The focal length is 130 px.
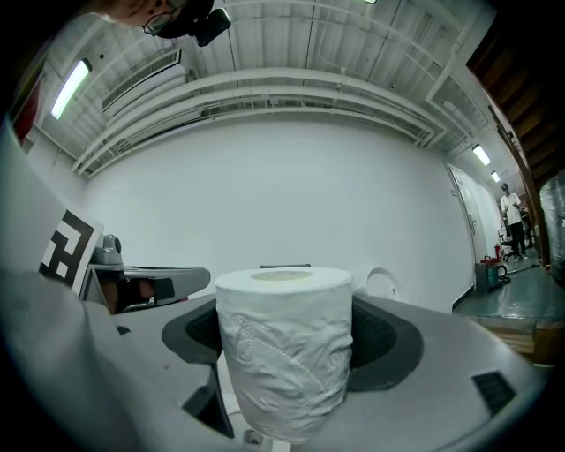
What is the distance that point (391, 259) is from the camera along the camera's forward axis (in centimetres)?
89.4

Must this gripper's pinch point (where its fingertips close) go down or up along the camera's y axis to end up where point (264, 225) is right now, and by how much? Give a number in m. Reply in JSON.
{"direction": "up", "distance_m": 0.069}

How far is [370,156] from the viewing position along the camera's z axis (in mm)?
1163

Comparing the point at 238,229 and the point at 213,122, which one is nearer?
the point at 238,229

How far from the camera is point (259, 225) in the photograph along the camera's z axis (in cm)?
92.2

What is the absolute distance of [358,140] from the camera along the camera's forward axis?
121.6 centimetres

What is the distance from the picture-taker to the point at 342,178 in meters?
1.060

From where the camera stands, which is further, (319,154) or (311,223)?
(319,154)

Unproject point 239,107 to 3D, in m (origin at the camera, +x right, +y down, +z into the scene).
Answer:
(-0.522, -1.409, 1.199)

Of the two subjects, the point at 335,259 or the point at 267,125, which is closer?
the point at 335,259

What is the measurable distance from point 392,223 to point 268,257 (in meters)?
1.072

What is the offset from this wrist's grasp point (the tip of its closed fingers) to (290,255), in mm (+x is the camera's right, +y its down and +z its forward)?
(50, 132, 769)

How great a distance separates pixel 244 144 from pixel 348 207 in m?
1.090

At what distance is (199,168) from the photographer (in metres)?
1.038

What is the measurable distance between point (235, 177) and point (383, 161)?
152.0 cm

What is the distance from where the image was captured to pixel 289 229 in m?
0.922

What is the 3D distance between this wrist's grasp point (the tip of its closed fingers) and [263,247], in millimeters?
790

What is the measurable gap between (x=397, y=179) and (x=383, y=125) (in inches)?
38.27

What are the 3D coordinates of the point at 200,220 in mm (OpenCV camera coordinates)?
(-632, -58, 913)

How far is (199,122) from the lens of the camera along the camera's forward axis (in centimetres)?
106.0

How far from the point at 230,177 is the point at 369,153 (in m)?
1.413

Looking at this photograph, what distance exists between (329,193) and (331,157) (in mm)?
403

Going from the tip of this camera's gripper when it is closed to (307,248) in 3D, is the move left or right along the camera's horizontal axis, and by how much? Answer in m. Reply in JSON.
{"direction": "right", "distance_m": 0.165}

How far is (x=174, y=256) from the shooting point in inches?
32.82

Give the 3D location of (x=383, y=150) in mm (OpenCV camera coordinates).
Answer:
(1154, -902, 1213)
